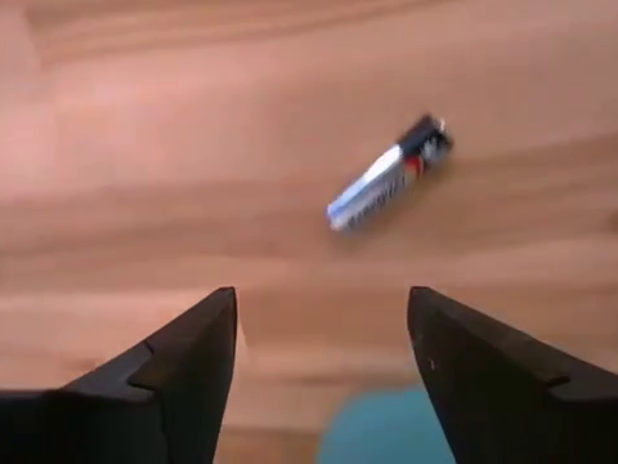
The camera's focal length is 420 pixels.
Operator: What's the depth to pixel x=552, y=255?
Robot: Approx. 0.156 m
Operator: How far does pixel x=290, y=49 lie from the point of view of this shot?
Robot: Approx. 0.141 m
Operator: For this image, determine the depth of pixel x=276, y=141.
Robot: Approx. 0.155 m
